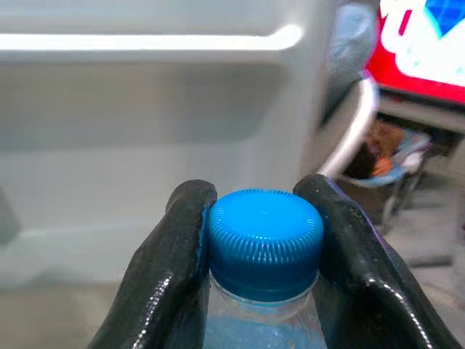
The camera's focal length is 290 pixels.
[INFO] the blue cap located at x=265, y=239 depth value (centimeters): 6.6
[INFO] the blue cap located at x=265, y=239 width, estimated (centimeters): 2.7
